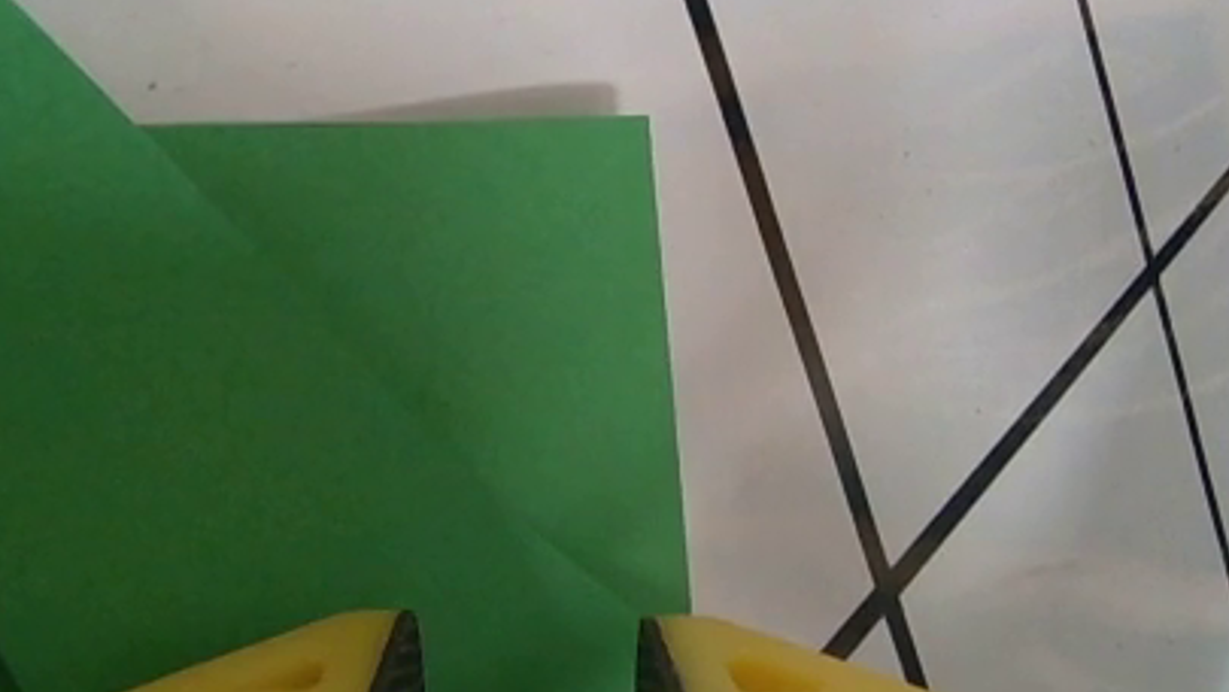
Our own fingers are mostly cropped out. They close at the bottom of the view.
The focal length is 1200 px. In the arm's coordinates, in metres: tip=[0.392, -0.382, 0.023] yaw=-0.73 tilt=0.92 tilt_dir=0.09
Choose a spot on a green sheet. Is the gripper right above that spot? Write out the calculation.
Green sheet: at (383, 338)
Spot straight below the gripper: (439, 648)
Gap right in the image ≈ -0.006 m
Gap up in the image ≈ 0.026 m
Image right, in the arm's axes = (cos(yaw), sin(yaw)) = (cos(-0.73), sin(-0.73)) = (0.745, -0.667)
Image up, in the arm's axes = (-sin(yaw), cos(yaw)) = (0.667, 0.745)
Move = gap right × image right + gap up × image up = -0.006 × (0.745, -0.667) + 0.026 × (0.667, 0.745) = (0.013, 0.023) m
Goal = tip + move = (0.392, -0.382) + (0.013, 0.023) = (0.405, -0.359) m
Length of the move = √(0.013² + 0.023²) = 0.026 m
Lined up (within 0.02 m)? 0.026 ≥ 0.02, so no
